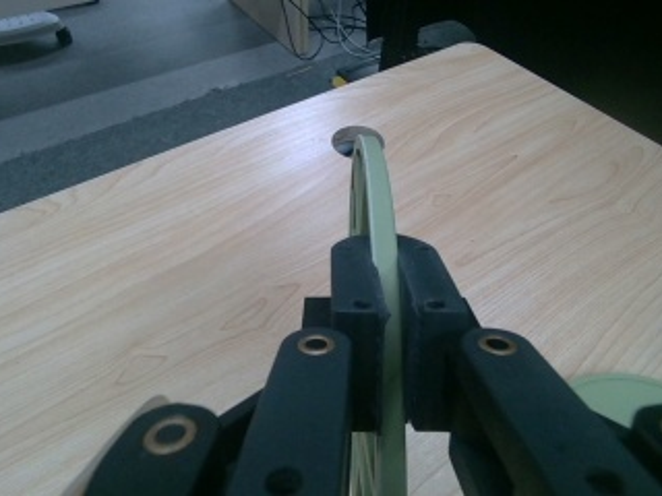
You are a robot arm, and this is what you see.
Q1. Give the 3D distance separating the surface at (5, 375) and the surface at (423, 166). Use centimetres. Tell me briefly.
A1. Roughly 34.5cm.

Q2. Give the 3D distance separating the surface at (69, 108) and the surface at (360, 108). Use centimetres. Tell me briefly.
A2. Roughly 129.7cm.

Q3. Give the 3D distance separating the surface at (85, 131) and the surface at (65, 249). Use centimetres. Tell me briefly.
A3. Roughly 118.1cm.

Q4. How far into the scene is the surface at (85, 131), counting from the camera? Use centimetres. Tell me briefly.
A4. Around 132.8cm.

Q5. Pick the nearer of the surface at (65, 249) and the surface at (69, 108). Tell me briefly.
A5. The surface at (65, 249) is nearer.

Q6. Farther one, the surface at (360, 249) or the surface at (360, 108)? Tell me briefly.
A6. The surface at (360, 108) is further.

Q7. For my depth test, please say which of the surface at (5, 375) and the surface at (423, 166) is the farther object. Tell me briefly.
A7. The surface at (423, 166) sits farther back.

